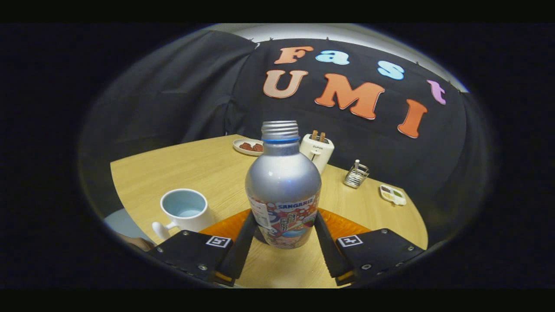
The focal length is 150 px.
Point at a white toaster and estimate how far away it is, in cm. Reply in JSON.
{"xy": [317, 151], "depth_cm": 47.9}
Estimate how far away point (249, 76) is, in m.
0.861
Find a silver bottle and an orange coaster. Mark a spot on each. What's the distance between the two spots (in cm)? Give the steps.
Silver bottle: at (282, 182), depth: about 8.0 cm
Orange coaster: at (347, 227), depth: about 9.0 cm
Gap in the image plane: about 6.9 cm
Depth gap = 9.0 - 8.0 = 1.0 cm
Straight-line distance = sqrt(gap in the image plane^2 + depth gap^2) = sqrt(6.9^2 + 1.0^2) = 7.0 cm
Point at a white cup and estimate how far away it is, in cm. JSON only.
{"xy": [184, 211], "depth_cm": 18.3}
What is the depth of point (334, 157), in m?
0.795
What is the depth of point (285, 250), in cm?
18.0
